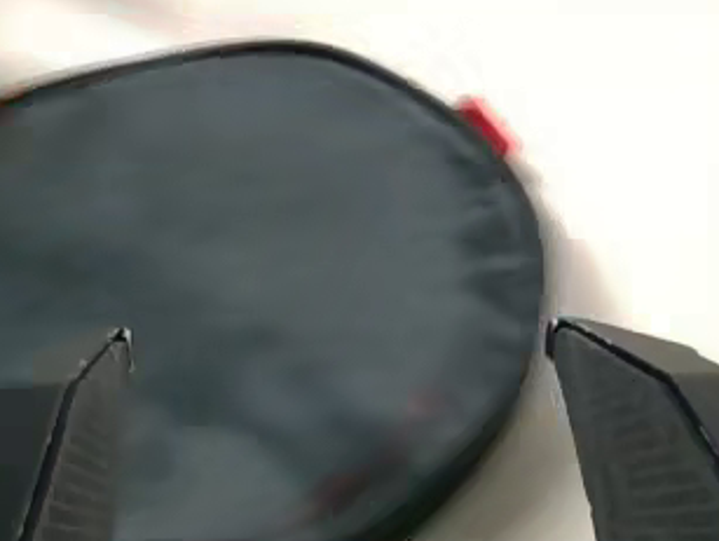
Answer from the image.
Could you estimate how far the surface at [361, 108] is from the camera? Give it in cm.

I'd estimate 26.0 centimetres.

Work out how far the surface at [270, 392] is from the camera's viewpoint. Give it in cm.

I'd estimate 20.1 centimetres.

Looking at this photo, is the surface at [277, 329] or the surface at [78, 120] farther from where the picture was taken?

The surface at [78, 120], I'd say.

